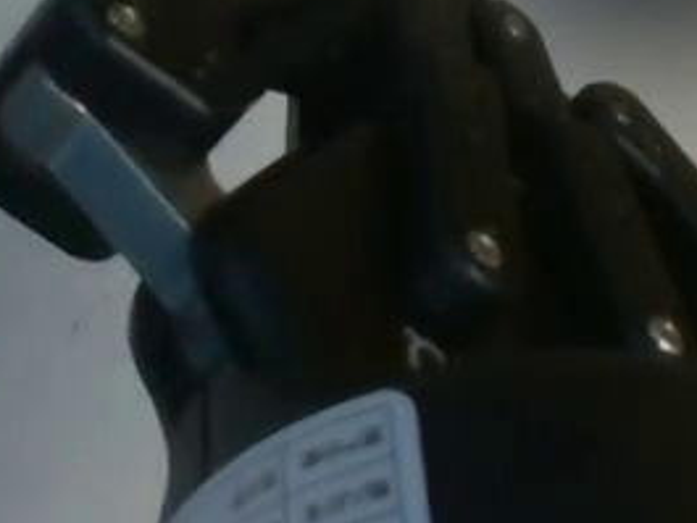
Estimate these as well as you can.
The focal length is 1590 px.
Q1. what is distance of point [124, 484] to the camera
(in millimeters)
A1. Point [124, 484] sits about 429 millimeters away.

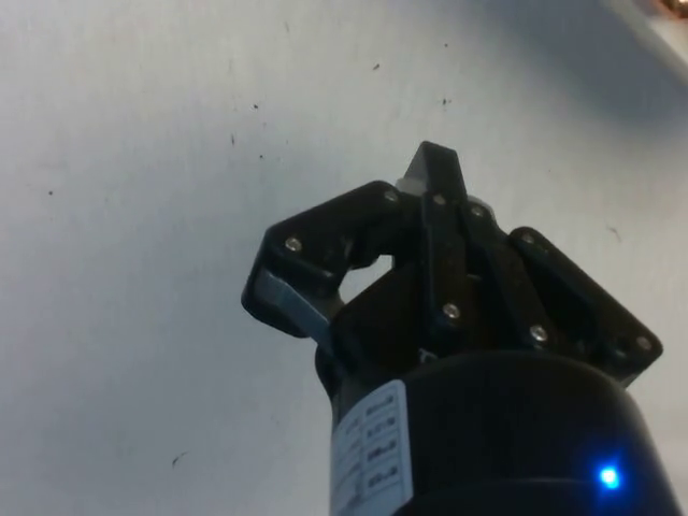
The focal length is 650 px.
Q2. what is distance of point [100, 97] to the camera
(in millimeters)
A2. Point [100, 97] sits about 375 millimeters away.

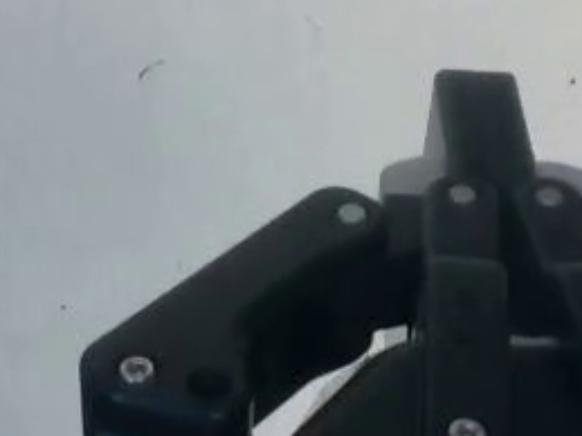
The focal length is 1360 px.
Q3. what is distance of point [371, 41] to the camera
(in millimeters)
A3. Point [371, 41] sits about 627 millimeters away.

